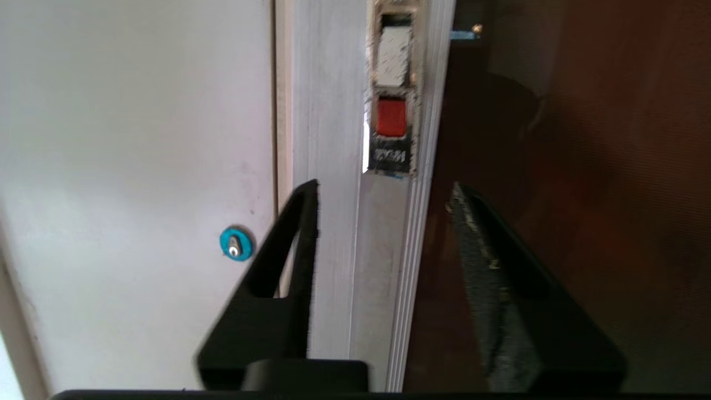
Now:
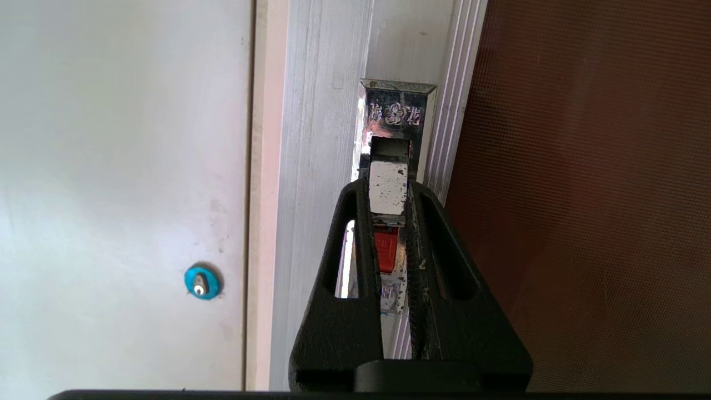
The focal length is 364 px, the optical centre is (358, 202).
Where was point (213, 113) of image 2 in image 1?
[240, 77]
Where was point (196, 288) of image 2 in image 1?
[231, 249]
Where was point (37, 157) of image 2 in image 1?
[91, 131]
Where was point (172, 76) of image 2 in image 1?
[202, 44]
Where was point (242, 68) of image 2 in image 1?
[265, 30]
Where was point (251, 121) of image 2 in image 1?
[275, 83]
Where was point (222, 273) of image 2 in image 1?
[254, 234]
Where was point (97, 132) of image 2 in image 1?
[139, 104]
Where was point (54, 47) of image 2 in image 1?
[101, 27]
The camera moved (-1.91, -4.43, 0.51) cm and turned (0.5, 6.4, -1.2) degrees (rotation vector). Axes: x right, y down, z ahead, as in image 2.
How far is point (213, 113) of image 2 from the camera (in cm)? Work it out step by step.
Same point in image 1: (240, 77)
Lens distortion: small
Without the rotation = (240, 77) rotated by (-0.5, -6.4, 1.2) degrees = (196, 72)
Disparity in y = 72 − 113 = -41 px
Pixels from centre = 72 − 202 = -130 px
Depth = (focal length × move down − pixels from centre × move ahead) / disparity = (364 × (-4.43) − (-130) × 0.51) / (-41) = (-1612.52 − (-66.3)) / (-41) = -1546.22 / (-41) = 37.7 cm
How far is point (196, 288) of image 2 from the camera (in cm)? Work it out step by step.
Same point in image 1: (231, 249)
Lens distortion: small
Without the rotation = (231, 249) rotated by (-0.5, -6.4, 1.2) degrees = (182, 251)
Disparity in y = 251 − 288 = -37 px
Pixels from centre = 251 − 202 = 49 px
Depth = (focal length × move down − pixels from centre × move ahead) / disparity = (364 × (-4.43) − 49 × 0.51) / (-37) = (-1612.52 − 24.99) / (-37) = -1637.51 / (-37) = 44.3 cm
